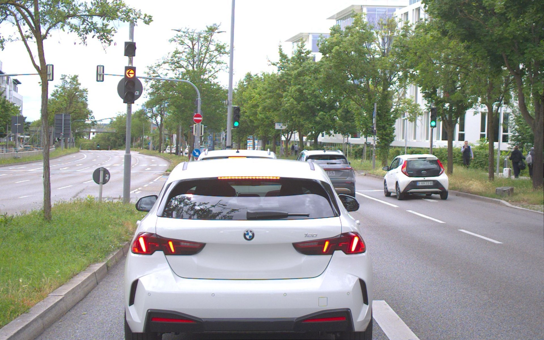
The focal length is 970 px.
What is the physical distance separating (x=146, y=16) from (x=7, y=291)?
26.4 feet

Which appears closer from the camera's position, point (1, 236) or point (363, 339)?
point (363, 339)

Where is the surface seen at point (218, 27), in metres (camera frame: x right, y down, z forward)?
(-4.17, -11.24, 79.03)

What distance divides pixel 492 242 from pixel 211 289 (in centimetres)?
1122

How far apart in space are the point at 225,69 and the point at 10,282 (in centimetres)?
7039

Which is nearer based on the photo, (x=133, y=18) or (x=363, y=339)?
(x=363, y=339)

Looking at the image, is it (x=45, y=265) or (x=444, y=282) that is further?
(x=444, y=282)

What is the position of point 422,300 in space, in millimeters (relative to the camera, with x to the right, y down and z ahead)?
(1594, 1399, 10186)

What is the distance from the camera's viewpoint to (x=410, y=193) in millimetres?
30395

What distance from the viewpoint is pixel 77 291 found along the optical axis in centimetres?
967

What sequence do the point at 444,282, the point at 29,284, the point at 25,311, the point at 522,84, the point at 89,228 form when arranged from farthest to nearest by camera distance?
the point at 522,84
the point at 89,228
the point at 444,282
the point at 29,284
the point at 25,311

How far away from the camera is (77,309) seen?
937 cm

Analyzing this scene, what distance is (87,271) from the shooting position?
35.9 ft

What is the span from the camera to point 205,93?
66659 millimetres

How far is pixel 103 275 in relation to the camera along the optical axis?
11.1m

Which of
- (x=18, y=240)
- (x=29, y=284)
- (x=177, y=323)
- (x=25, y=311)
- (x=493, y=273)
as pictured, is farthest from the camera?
(x=18, y=240)

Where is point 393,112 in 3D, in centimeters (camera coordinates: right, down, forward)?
(826, -360, 6521)

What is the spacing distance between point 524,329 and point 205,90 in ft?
190

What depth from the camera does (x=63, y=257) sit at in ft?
37.9

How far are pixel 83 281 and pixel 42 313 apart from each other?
210 centimetres

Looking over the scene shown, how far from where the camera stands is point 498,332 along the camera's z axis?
8.44 m

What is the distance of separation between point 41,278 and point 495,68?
87.4ft

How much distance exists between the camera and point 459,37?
33.6 m
